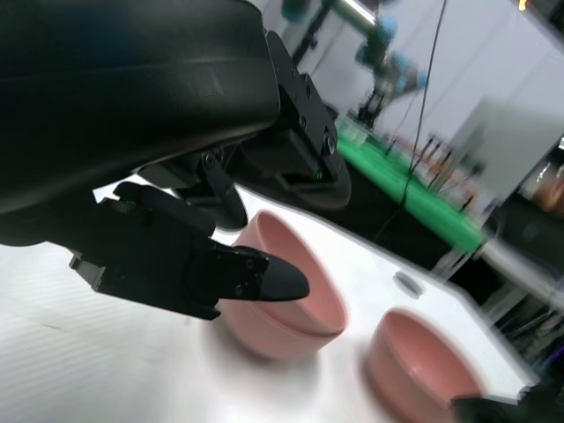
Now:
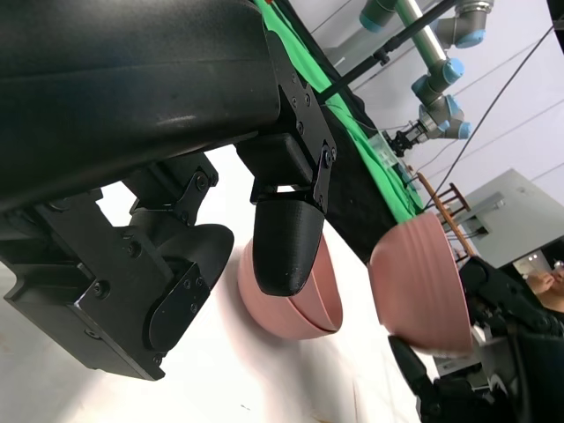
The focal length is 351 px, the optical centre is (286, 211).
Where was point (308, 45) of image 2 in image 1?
hidden
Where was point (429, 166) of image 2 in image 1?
[404, 125]
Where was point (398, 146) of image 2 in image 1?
[366, 118]
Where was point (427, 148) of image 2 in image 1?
[395, 109]
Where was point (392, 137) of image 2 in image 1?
[357, 112]
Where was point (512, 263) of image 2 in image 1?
[520, 186]
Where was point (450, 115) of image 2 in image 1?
[402, 70]
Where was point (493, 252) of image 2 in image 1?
[497, 183]
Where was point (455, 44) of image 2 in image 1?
[380, 3]
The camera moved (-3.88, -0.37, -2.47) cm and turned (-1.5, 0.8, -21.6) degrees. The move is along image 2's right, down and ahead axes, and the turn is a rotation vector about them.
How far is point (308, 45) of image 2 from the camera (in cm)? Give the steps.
Same point in image 1: hidden, so can't triangulate
Depth by eye: about 123.8 cm
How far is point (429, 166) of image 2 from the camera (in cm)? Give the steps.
Same point in image 1: (404, 125)
Lens distortion: small
With the camera's turn undone = (404, 125) rotated by (1.5, -0.8, 21.6) degrees = (424, 165)
Parallax in x = 424 - 429 = -5 px, too small to triangulate
Depth by eye: about 220.6 cm
